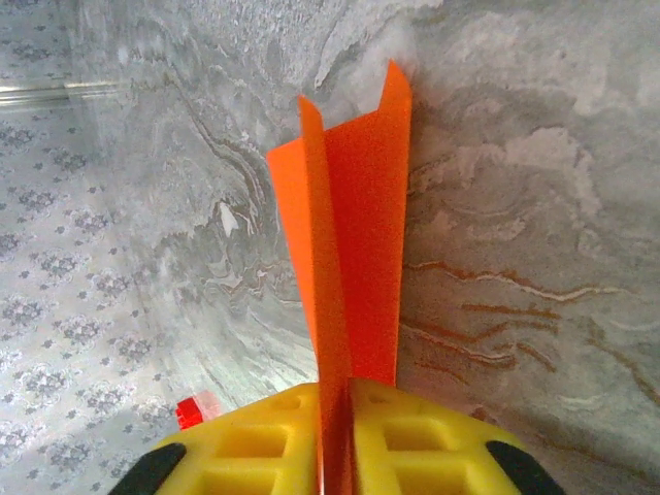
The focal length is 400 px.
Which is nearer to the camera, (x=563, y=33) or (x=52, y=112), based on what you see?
(x=563, y=33)

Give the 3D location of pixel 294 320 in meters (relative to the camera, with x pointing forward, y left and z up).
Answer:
(0.176, 0.016, -0.031)

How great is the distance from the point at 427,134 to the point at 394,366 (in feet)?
0.212

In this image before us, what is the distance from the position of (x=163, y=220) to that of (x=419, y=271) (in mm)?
288

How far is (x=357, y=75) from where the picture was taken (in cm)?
10.1

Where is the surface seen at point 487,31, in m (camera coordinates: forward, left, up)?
(0.071, -0.028, 0.039)

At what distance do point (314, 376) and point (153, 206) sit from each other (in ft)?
0.823

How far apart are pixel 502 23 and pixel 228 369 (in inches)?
11.33

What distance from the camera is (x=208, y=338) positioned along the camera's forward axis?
0.324 m

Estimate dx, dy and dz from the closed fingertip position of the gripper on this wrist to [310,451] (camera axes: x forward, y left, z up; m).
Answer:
(-0.029, 0.004, 0.003)

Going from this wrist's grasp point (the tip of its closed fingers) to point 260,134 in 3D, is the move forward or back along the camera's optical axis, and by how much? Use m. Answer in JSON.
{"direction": "forward", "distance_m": 0.059}

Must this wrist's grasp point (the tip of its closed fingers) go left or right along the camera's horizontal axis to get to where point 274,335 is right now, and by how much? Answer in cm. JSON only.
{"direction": "left", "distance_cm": 2.9}

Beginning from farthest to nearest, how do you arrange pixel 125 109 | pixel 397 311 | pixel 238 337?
1. pixel 125 109
2. pixel 238 337
3. pixel 397 311

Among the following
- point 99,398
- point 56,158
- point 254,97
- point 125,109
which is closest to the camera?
point 254,97

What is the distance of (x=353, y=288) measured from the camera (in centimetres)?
11.6

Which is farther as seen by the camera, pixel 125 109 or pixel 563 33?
pixel 125 109

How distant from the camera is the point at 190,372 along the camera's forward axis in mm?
451

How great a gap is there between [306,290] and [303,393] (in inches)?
2.56

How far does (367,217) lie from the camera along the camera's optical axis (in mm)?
106

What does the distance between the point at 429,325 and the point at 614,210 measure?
5.4cm

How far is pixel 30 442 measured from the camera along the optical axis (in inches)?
22.62

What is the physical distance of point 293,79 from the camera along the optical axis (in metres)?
0.124

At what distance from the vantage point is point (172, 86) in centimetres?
22.0

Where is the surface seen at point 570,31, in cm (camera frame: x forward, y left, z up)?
(6.1, -3.7, 3.3)

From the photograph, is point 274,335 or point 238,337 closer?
point 274,335

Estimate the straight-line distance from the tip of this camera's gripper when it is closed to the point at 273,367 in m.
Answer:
0.131

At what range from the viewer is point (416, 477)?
0.058 meters
